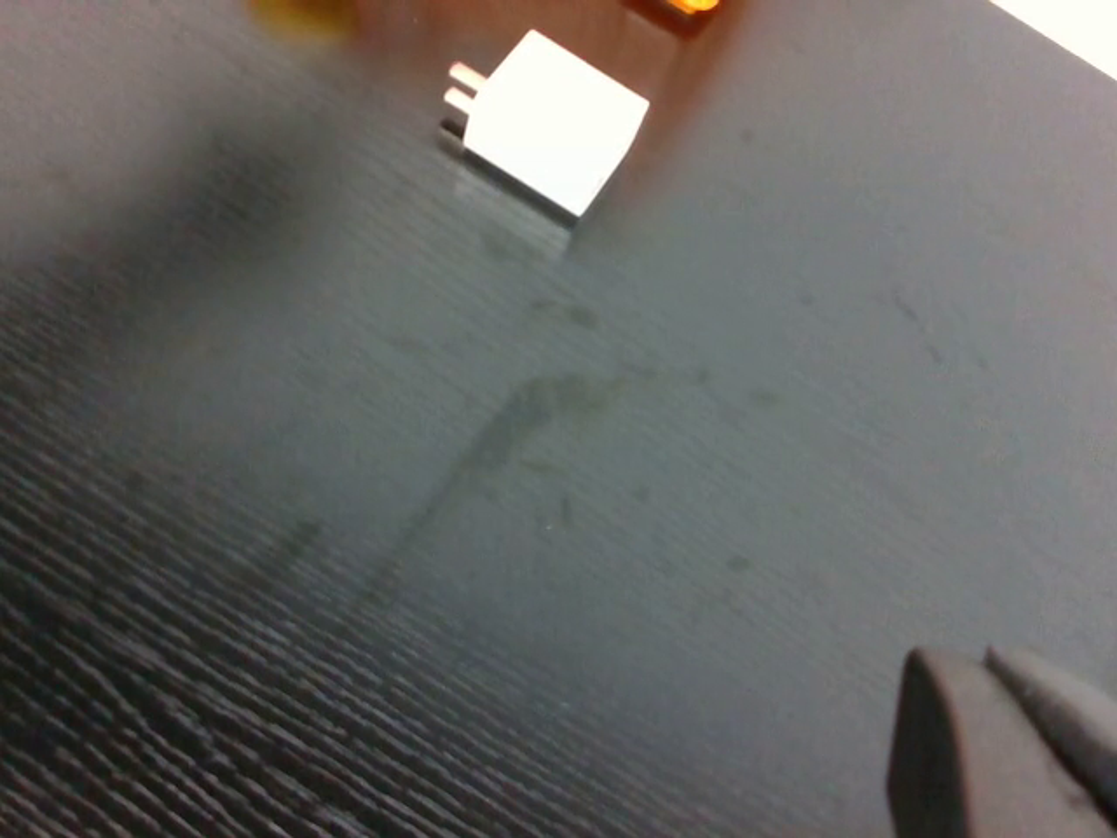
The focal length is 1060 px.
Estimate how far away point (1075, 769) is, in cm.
9.0
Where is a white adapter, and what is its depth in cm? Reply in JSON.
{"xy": [548, 121], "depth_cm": 39.3}
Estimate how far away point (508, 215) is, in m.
0.40
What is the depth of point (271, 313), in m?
0.36
